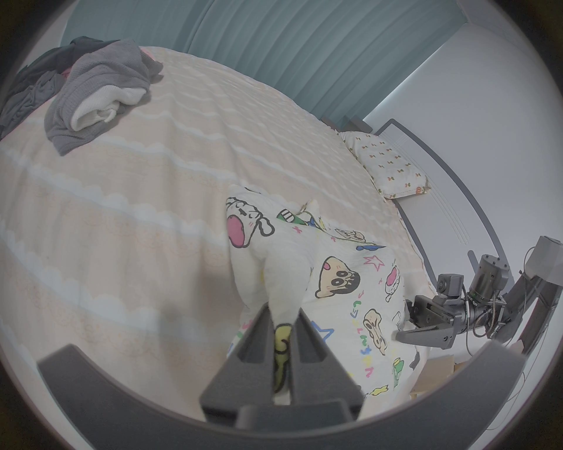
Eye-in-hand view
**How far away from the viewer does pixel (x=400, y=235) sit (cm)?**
about 52.1 cm

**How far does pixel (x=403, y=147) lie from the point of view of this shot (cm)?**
about 86.0 cm

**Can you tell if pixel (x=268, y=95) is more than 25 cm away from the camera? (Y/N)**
Y

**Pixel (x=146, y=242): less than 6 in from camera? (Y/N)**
Y

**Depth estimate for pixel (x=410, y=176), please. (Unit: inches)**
about 27.8 in

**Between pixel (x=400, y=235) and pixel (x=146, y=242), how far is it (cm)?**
about 73.4 cm

